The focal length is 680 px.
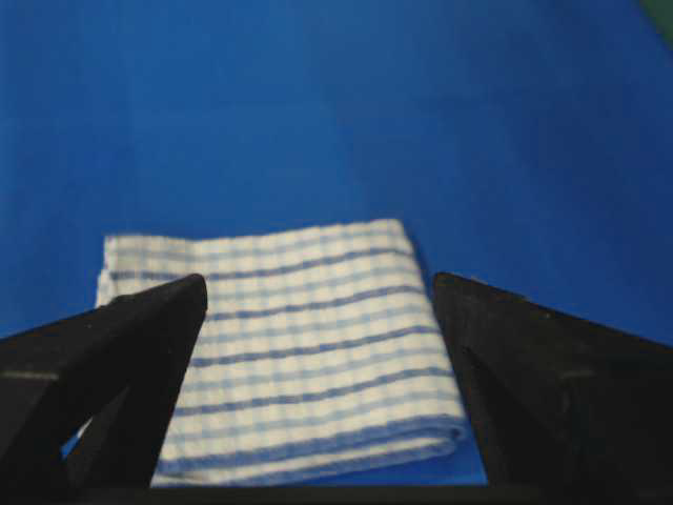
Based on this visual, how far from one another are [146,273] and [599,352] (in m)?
0.31

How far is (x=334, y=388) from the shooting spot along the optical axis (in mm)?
336

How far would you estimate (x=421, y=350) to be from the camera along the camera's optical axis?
1.093 ft

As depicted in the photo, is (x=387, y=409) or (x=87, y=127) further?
(x=87, y=127)

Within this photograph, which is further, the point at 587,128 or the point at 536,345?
the point at 587,128

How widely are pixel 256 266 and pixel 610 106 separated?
0.28m

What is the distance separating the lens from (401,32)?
20.38 inches

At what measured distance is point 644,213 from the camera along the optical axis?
0.42m

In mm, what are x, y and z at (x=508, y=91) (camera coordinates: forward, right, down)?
(481, 124, -121)

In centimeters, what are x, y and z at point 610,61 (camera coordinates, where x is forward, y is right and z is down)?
(50.4, 20.6, -14.8)

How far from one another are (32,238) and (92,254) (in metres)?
0.04

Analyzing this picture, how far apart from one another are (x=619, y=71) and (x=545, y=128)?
92 millimetres

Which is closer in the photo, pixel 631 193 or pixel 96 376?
pixel 96 376

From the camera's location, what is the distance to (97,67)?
481 mm

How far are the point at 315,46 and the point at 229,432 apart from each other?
30.3 centimetres

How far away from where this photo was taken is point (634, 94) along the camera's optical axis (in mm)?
483

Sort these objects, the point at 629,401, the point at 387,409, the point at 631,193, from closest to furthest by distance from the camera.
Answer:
the point at 629,401 < the point at 387,409 < the point at 631,193

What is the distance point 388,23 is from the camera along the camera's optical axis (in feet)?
1.72

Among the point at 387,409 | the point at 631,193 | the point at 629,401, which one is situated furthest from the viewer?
the point at 631,193

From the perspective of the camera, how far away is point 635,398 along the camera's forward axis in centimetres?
8.1

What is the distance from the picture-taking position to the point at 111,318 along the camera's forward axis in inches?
4.36

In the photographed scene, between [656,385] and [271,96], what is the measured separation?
1.368 ft

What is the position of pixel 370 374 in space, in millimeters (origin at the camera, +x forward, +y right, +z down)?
(333, 19, 54)
